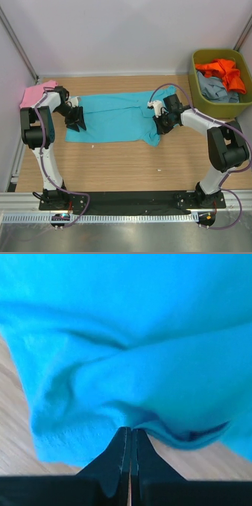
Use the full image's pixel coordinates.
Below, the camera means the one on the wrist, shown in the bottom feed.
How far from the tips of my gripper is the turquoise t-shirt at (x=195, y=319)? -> 7cm
